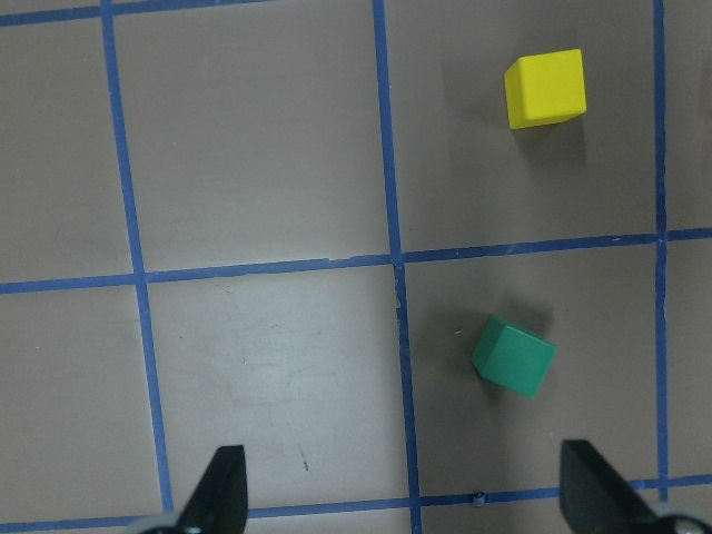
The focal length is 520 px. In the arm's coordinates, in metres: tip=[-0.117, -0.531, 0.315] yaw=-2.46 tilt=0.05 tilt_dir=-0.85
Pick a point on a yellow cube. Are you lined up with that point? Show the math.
Yellow cube: pixel (545, 88)
Spot straight below the gripper: (375, 308)
Offset right in the picture ≈ 0.139 m
Offset up in the picture ≈ 0.184 m
Picture right, in the arm's axes = (cos(yaw), sin(yaw)) = (cos(-2.46), sin(-2.46)) = (-0.777, -0.630)
Picture up, in the arm's axes = (-sin(yaw), cos(yaw)) = (0.630, -0.777)
Move = offset right × picture right + offset up × picture up = 0.139 × (-0.777, -0.630) + 0.184 × (0.630, -0.777) = (0.008, -0.231) m
Goal = tip + move = (-0.117, -0.531) + (0.008, -0.231) = (-0.109, -0.762) m
Distance to move = √(0.008² + (-0.231)²) = 0.231 m
Lined up (within 0.02 m)? 0.231 ≥ 0.02, so no
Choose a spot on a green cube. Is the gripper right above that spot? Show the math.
Green cube: pixel (510, 356)
Spot straight below the gripper: (375, 308)
Offset right in the picture ≈ 0.112 m
Offset up in the picture ≈ -0.037 m
Picture right, in the arm's axes = (cos(yaw), sin(yaw)) = (cos(-2.46), sin(-2.46)) = (-0.777, -0.630)
Picture up, in the arm's axes = (-sin(yaw), cos(yaw)) = (0.630, -0.777)
Move = offset right × picture right + offset up × picture up = 0.112 × (-0.777, -0.630) + (-0.037) × (0.630, -0.777) = (-0.110, -0.042) m
Goal = tip + move = (-0.117, -0.531) + (-0.110, -0.042) = (-0.227, -0.573) m
Distance to move = √((-0.110)² + (-0.042)²) = 0.118 m
Lined up (within 0.02 m)? 0.118 ≥ 0.02, so no
